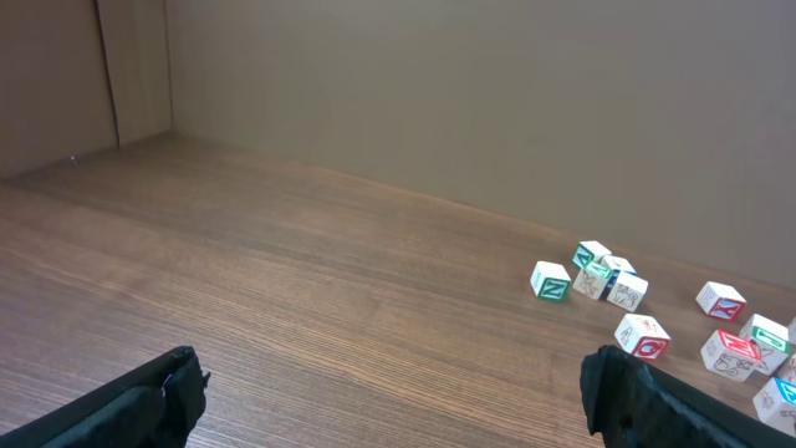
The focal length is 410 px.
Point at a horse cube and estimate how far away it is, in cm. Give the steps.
Location: (730, 355)
Opposite edges: (722, 374), (737, 338)
Span in the image = sqrt((737 - 722)^2 + (374 - 338)^2) = 39 px
True span: about 3.8 cm
Depth = focal length * true span / span in the image = 410 * 3.8 / 39 = 39.9 cm
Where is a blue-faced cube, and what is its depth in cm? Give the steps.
Location: (551, 280)
Opposite edges: (532, 277), (568, 285)
Span in the image = sqrt((568 - 532)^2 + (285 - 277)^2) = 37 px
True span: about 3.8 cm
Depth = focal length * true span / span in the image = 410 * 3.8 / 37 = 42.1 cm
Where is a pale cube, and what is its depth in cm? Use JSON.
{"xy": [761, 330], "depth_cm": 41.1}
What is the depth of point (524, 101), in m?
0.544
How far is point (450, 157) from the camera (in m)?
0.607
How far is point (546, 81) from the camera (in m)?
0.526
